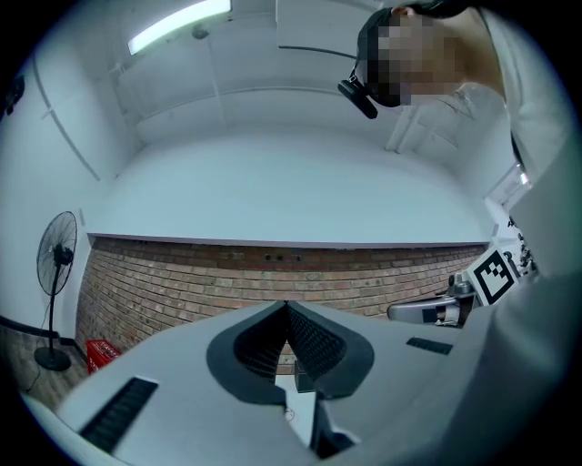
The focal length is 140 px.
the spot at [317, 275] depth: 86.2 cm.
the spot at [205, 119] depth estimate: 148.5 cm.
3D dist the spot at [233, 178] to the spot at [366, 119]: 201.4 cm.
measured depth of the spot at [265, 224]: 85.7 cm.
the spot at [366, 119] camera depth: 148.9 cm.
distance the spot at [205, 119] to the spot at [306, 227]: 223.1 cm.
